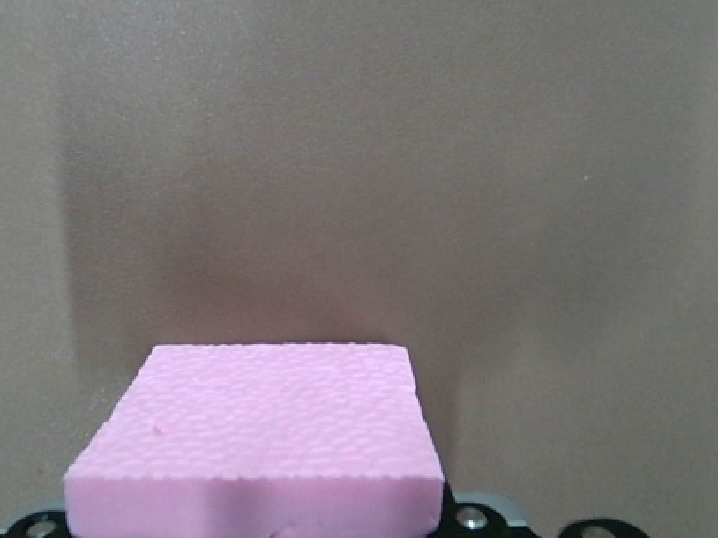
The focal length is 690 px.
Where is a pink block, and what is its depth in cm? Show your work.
Position in the image: (258, 484)
Edge pixels: (66, 485), (441, 485)
Size in pixels = 441 - 66 = 375 px
Actual size ~ 5.6 cm
Distance = focal length * actual size / size in pixels = 690 * 5.6 / 375 = 10.3 cm
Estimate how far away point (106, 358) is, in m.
0.16
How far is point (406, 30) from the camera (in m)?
0.15
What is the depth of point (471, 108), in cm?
15.6
